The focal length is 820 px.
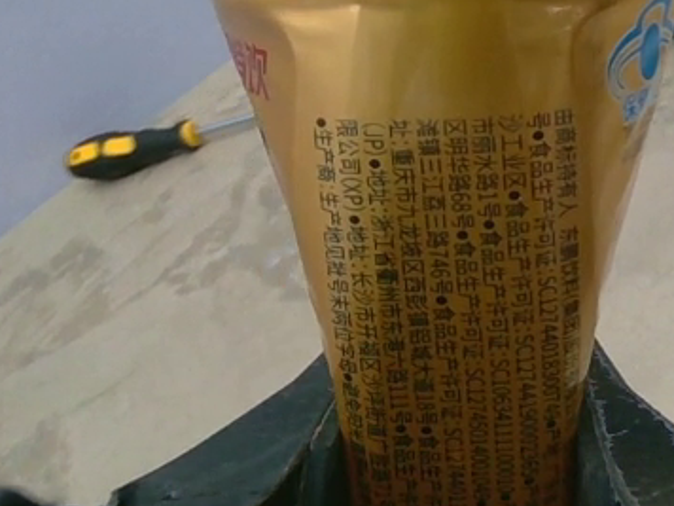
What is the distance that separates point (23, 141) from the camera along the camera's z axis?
63.0 cm

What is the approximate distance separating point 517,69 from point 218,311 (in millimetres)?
390

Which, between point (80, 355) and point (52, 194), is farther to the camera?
point (52, 194)

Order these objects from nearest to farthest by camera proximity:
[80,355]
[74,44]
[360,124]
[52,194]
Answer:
[360,124] < [80,355] < [74,44] < [52,194]

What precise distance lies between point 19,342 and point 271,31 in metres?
0.496

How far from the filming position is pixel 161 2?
615mm

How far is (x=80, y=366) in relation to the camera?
492mm

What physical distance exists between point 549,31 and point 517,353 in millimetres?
35

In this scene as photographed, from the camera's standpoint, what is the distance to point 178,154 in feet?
1.933

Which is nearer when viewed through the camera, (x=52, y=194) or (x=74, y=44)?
(x=74, y=44)

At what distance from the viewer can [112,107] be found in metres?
0.639

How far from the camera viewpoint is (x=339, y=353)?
97 millimetres

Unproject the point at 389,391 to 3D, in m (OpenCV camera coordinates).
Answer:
(0.006, 0.015, 0.094)

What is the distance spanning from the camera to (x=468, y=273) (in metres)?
0.086

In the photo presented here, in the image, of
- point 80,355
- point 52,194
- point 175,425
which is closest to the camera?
point 175,425

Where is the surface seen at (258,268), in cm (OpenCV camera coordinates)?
(-3.9, 0.8, 46.1)

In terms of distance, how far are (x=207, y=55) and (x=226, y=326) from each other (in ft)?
0.903

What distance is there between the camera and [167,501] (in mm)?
76

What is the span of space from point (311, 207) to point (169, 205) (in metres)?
0.474

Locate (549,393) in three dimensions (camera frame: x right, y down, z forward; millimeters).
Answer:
(25, 16, 93)

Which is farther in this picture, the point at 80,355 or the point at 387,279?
the point at 80,355

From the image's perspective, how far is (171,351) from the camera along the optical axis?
1.501 feet
